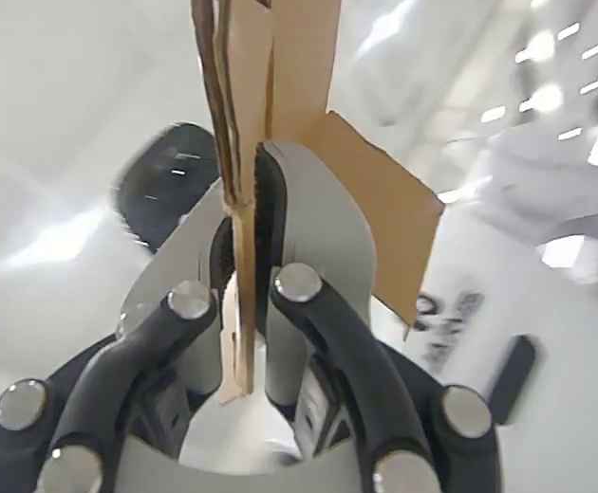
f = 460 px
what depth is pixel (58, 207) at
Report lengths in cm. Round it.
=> Looks like 449 centimeters.
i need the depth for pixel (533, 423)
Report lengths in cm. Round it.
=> Pixel (533, 423) sits about 36 centimeters away.
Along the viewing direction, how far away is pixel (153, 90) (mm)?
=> 4465 millimeters from the camera.
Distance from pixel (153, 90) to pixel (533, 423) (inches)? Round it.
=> My estimate is 186 inches.
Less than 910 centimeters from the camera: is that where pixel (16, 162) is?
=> yep
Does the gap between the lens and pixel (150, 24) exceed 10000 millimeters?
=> nope
